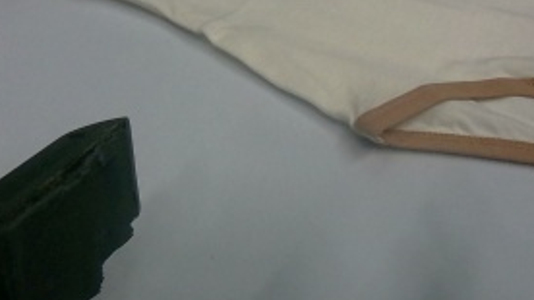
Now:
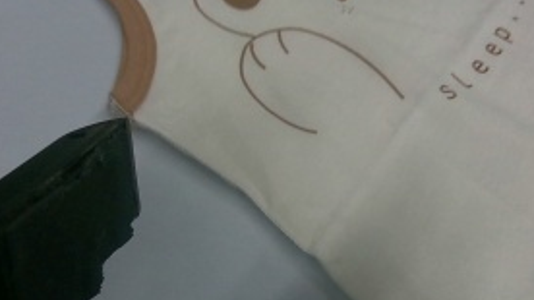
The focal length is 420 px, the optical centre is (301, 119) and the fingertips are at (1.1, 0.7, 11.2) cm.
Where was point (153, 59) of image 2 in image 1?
out of view
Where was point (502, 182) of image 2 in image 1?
[342, 2]
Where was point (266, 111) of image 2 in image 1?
out of view
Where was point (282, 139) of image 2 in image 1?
out of view
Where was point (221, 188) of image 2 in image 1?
[141, 12]
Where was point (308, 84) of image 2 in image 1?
out of view
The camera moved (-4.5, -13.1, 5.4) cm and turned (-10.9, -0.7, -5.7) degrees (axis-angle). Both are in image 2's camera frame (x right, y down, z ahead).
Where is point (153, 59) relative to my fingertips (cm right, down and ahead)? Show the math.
In image 1: out of view, so can't triangulate
Depth by eye ≈ 18.0 cm
Right of the camera = (x - centre x) · depth / focal length = (153 - 301) · 18.0 / 420 = -6.3 cm
Down from the camera = (y - centre y) · depth / focal length = (59 - 119) · 18.0 / 420 = -2.6 cm
From the fingertips = (right, down, depth) - fingertips = (-6.3, -2.6, 18.0) - (1.1, 0.7, 11.2) = (-7.4, -3.3, 6.8) cm
Would closing now pinch that exact spot? no
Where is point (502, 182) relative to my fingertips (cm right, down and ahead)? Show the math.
In image 1: (342, 2)
Lens distortion: small
With the camera's turn undone = (342, 2) rotated by (10.9, 0.7, 5.7) degrees = (367, -85)
Parallax in y = -85 - 182 = -267 px
Pixels from centre = -85 - 119 = -204 px
Depth = (focal length · move down - pixels from centre · move ahead) / parallax = (420 · (-13.1) - (-204) · 5.4) / (-267) = (-5502 - (-1101.6)) / (-267) = -4400.4 / (-267) = 16.5 cm
Right of the camera = (x - centre x) · depth / focal length = (502 - 301) · 16.5 / 420 = 7.9 cm
Down from the camera = (y - centre y) · depth / focal length = (182 - 119) · 16.5 / 420 = 2.5 cm
From the fingertips = (right, down, depth) - fingertips = (7.9, 2.5, 16.5) - (1.1, 0.7, 11.2) = (6.8, 1.8, 5.3) cm
Would closing now pinch that exact spot? no
